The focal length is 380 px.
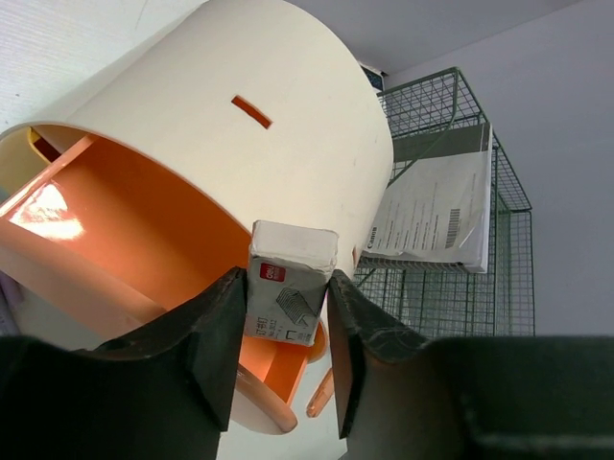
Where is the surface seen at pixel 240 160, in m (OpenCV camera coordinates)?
(-0.027, -0.034, 0.173)

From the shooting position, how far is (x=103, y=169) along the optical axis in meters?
0.189

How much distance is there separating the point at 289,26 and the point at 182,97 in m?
0.097

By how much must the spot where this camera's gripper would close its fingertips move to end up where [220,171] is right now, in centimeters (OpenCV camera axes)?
(-2.9, -4.4, 1.5)

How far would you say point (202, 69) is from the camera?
190mm

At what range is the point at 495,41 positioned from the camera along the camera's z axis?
2.381ft

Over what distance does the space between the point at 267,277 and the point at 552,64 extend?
77.5cm

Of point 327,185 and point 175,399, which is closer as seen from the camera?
point 175,399

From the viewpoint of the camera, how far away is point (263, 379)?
0.828ft

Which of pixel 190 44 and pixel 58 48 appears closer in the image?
pixel 190 44

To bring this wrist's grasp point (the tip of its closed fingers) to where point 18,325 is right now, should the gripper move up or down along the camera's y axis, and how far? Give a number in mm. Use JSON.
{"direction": "down", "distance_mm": 58}

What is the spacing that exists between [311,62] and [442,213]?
10.28 inches

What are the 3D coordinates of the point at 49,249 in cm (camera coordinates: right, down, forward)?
(-8.6, 0.5, 12.8)

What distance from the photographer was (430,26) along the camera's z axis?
68.2 centimetres

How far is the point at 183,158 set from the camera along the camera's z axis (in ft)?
0.519

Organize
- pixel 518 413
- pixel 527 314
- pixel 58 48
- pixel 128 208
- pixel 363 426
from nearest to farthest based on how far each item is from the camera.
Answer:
pixel 518 413
pixel 363 426
pixel 128 208
pixel 58 48
pixel 527 314

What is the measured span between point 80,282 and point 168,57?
127 millimetres

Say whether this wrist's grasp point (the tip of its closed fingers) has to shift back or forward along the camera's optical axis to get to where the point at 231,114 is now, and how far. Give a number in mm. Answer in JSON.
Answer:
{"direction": "forward", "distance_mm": 31}

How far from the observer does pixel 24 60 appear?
12.71 inches

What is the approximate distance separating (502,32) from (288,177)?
74.7cm

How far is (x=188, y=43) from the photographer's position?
20.4 cm

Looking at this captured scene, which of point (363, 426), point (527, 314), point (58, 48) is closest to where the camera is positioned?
point (363, 426)

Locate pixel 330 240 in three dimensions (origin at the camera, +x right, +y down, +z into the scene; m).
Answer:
(0.011, 0.002, 0.134)

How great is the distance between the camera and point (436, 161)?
459mm

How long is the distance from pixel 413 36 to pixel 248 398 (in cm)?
74.1

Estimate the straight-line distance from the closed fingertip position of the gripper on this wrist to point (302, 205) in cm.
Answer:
5.4

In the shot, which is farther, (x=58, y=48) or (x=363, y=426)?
(x=58, y=48)
